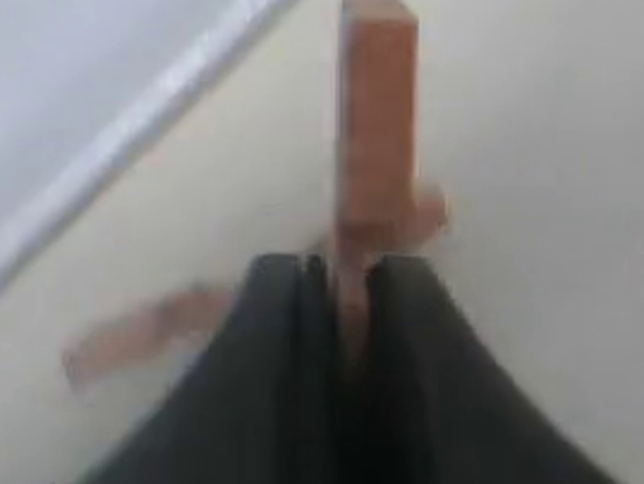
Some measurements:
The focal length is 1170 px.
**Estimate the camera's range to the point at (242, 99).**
The distance from the camera to the point at (242, 99) is 0.226 m.

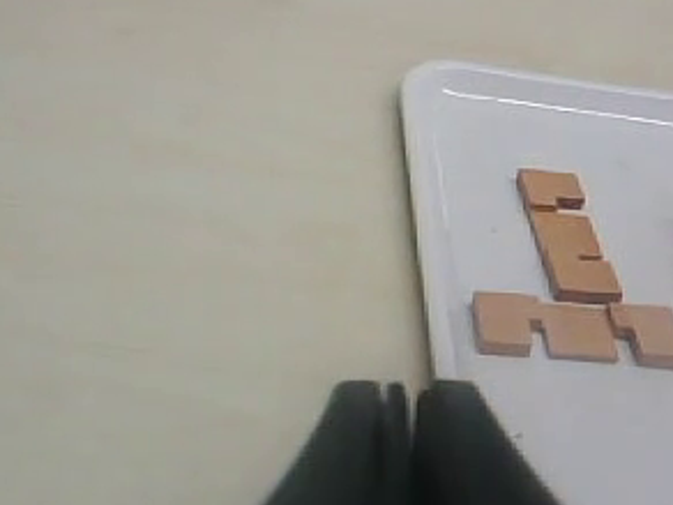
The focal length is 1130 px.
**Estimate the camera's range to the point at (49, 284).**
The distance from the camera to the point at (49, 284) is 0.381 m.

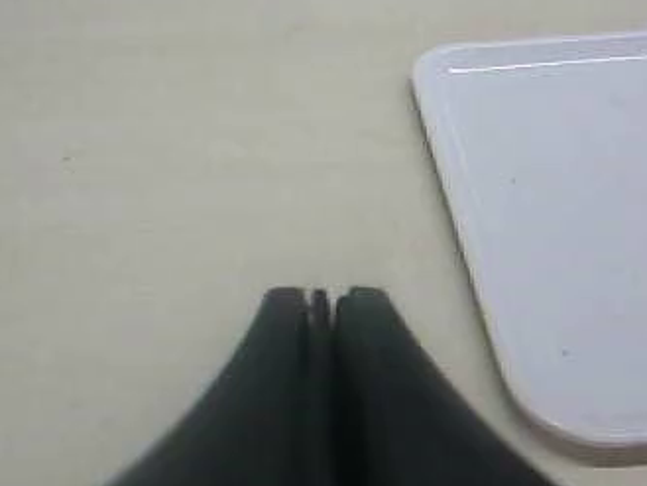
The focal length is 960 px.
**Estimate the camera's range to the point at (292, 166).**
The distance from the camera to the point at (292, 166) is 0.456 m.

